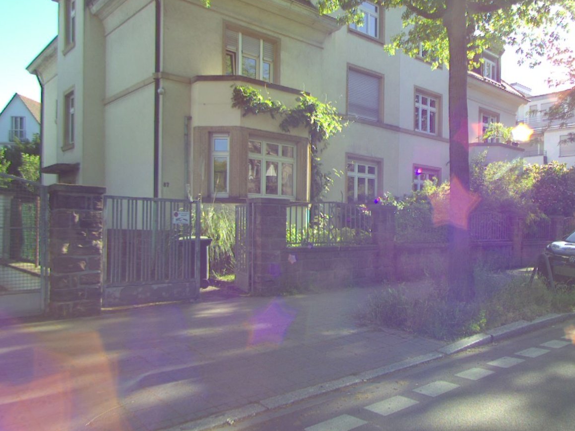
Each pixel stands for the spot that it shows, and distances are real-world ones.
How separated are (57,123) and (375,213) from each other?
42.6ft

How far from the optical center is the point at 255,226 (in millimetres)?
9459

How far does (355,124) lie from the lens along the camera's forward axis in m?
18.1

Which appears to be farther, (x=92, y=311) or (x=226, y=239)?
(x=226, y=239)

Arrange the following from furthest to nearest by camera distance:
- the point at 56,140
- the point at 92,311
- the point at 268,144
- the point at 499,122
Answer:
1. the point at 499,122
2. the point at 56,140
3. the point at 268,144
4. the point at 92,311

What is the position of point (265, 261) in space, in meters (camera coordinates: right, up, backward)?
(-0.40, -0.84, -9.32)

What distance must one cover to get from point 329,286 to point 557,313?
14.3ft

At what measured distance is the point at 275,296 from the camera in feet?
29.7

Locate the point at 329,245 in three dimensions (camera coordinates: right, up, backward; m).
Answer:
(0.88, -0.60, -10.27)

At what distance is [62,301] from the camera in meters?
7.17

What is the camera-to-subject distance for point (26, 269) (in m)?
8.46

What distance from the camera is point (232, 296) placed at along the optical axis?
9.17 meters

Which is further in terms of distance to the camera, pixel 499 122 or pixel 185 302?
pixel 499 122

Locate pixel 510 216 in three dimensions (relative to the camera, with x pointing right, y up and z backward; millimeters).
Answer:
(7290, -25, -15597)

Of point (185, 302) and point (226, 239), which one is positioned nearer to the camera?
point (185, 302)

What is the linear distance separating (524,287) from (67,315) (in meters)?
7.63

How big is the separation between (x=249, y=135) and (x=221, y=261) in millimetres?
3685

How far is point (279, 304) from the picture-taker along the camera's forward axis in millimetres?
8208

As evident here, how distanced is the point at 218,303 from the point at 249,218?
74.2 inches

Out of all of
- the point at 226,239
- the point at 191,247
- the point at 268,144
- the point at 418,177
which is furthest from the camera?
the point at 418,177

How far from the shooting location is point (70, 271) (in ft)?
23.8

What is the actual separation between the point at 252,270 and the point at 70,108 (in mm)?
11830

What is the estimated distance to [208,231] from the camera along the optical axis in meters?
12.1
